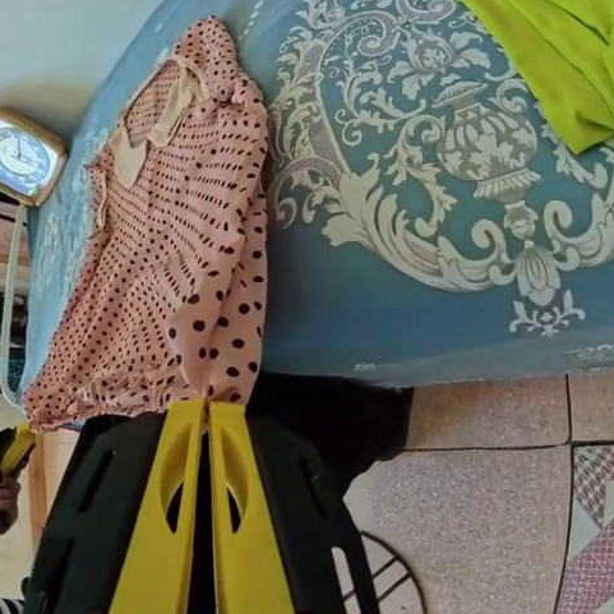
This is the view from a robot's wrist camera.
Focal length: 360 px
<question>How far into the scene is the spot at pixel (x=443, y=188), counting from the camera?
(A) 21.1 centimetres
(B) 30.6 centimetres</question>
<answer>(B)</answer>
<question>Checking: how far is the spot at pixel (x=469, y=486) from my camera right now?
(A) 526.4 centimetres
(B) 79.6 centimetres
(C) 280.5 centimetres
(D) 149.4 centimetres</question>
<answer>(B)</answer>
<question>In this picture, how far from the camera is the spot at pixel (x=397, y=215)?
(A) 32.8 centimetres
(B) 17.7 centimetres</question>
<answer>(A)</answer>
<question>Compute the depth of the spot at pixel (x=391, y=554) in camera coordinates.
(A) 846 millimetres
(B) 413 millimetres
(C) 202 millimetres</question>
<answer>(A)</answer>
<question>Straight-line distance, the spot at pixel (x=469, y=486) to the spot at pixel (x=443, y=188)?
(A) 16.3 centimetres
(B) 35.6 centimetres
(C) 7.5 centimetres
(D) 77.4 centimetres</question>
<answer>(D)</answer>
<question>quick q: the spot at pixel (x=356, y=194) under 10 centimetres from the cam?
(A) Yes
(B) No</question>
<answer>(B)</answer>
